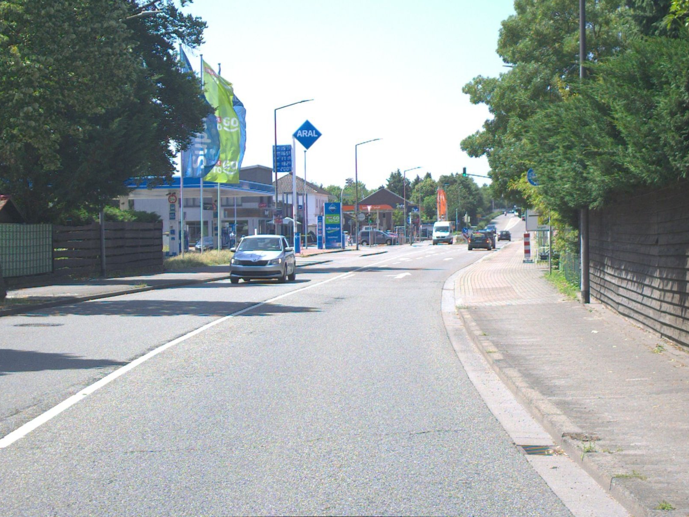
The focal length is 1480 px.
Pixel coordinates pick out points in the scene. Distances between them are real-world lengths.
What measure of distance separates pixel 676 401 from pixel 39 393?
221 inches

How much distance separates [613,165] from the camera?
1682 cm

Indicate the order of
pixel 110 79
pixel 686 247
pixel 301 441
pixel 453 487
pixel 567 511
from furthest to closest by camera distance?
pixel 110 79
pixel 686 247
pixel 301 441
pixel 453 487
pixel 567 511

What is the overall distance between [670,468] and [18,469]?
3.98m

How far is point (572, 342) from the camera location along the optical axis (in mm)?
19034

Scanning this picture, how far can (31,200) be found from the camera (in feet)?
138

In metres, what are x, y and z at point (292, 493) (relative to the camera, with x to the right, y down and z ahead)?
(-0.30, 1.33, 8.46)

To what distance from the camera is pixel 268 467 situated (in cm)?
925

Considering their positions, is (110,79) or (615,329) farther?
(110,79)

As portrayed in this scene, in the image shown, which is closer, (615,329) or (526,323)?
(615,329)

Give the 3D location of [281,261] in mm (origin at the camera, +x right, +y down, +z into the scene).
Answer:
(-1895, 100, 44417)

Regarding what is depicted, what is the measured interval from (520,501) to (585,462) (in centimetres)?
164

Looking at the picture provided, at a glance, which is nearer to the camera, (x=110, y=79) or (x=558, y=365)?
(x=558, y=365)

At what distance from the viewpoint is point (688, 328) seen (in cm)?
1734

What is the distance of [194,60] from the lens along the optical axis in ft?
209

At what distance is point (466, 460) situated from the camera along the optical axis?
9.90 metres

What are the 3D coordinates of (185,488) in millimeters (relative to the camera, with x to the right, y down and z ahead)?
(-926, 1335, 8619)

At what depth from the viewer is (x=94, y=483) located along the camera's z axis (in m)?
8.53

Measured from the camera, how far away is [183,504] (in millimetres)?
8005

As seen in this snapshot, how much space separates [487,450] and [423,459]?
0.59 m

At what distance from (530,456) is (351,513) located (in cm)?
257

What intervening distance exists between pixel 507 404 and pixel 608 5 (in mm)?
40218

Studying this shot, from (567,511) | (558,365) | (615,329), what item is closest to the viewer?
(567,511)
